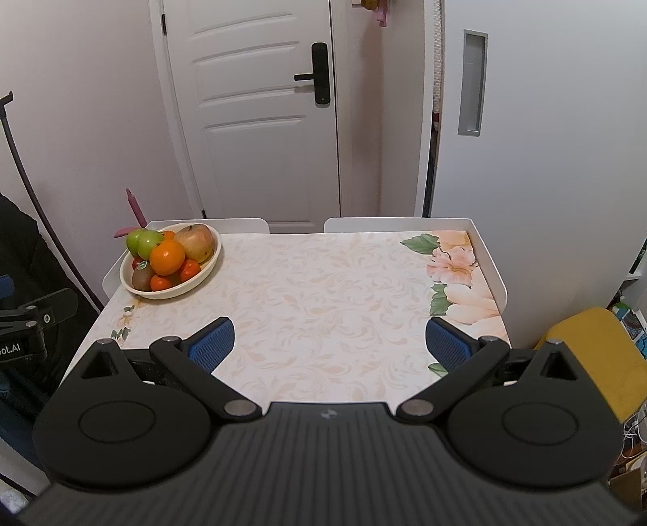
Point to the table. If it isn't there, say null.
(324,291)

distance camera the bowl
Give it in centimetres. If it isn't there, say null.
41.0 centimeters or so.

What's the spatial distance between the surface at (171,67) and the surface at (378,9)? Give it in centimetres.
Approximately 104.2 centimeters.

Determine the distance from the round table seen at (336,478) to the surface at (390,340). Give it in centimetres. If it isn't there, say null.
null

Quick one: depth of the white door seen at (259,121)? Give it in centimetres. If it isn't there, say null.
The depth is 127.5 centimeters.

